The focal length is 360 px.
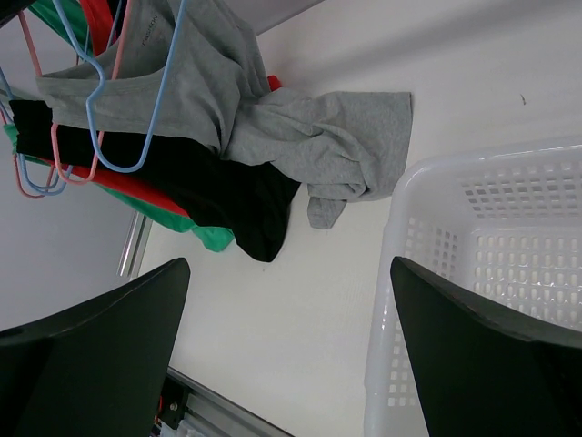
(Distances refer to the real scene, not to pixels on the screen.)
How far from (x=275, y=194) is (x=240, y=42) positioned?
238 millimetres

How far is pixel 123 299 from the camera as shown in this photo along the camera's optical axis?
9.6 cm

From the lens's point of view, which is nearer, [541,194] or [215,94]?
[541,194]

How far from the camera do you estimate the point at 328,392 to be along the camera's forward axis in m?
0.428

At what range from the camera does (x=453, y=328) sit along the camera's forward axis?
9.2 cm

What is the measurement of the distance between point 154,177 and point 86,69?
0.139 m

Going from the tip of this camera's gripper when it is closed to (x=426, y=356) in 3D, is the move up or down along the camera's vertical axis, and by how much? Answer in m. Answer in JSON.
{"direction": "down", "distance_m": 0.024}

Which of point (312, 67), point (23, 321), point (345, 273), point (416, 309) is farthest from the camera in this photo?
point (23, 321)

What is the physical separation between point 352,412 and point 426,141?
1.085 ft

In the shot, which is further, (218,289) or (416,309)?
(218,289)

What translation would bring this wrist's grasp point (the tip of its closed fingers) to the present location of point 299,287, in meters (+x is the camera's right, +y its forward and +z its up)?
(0.012, 0.353, -0.073)

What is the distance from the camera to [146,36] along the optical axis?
17.10 inches

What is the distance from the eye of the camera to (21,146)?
1.168 feet

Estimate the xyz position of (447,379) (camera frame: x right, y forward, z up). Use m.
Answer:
(0.042, 0.096, -0.042)

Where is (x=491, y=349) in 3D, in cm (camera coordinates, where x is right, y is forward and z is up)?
(4.2, 7.5, -2.7)

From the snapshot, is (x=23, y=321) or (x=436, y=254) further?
(x=23, y=321)

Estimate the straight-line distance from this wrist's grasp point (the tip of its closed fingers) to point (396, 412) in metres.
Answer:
0.216

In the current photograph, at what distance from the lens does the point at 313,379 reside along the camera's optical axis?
0.447 metres

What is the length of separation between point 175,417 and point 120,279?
436 mm

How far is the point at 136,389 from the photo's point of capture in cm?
10.1

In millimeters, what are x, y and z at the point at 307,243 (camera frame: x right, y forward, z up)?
(23, 514, -29)

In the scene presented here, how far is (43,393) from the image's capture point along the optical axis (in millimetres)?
64

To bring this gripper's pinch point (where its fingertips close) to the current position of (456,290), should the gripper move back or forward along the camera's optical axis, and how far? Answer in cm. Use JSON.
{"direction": "back", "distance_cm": 4.7}

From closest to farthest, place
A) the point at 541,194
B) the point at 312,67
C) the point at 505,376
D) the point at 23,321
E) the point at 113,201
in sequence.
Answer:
the point at 505,376
the point at 541,194
the point at 312,67
the point at 23,321
the point at 113,201

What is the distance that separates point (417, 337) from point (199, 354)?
1.855ft

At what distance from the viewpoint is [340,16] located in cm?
60.6

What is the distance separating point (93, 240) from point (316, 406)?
2.231 feet
